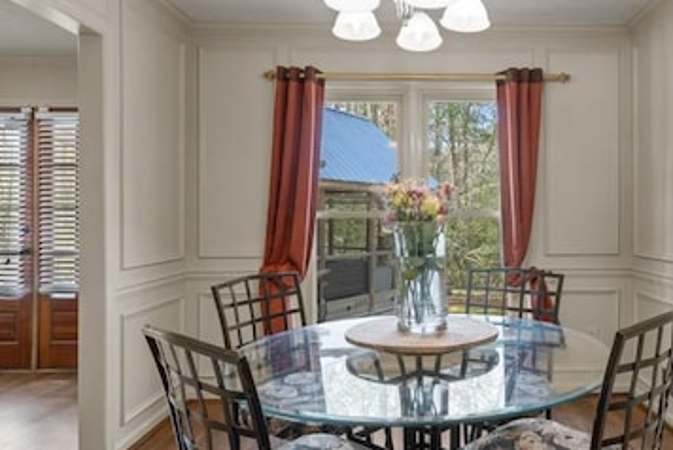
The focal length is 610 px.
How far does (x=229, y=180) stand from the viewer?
416cm

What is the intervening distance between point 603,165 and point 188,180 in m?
2.73

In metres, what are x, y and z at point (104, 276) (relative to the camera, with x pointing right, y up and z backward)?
(-1.10, -0.26, -3.18)

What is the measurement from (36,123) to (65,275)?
1188mm

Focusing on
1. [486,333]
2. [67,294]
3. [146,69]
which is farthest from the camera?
[67,294]

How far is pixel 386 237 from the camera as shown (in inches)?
171

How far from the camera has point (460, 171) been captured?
4.11 m

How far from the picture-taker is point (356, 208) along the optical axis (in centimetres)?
427

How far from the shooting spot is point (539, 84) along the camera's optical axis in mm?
3786

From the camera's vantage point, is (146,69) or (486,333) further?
(146,69)

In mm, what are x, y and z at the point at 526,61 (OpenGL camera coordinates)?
(1256, 1079, -3895)

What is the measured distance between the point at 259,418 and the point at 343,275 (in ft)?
9.83

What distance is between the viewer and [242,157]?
414 centimetres

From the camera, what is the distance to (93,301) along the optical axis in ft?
10.5

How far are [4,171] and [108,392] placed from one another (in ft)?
9.00

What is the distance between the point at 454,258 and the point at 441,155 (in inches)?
27.6

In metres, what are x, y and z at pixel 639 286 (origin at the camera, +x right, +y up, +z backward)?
(1.93, -0.39, -3.64)

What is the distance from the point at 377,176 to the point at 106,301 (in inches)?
73.6

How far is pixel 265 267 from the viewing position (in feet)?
13.1

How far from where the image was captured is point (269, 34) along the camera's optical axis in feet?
13.5

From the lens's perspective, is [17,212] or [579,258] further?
[17,212]

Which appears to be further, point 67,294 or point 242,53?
point 67,294

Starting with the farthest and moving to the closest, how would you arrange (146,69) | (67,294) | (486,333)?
(67,294), (146,69), (486,333)
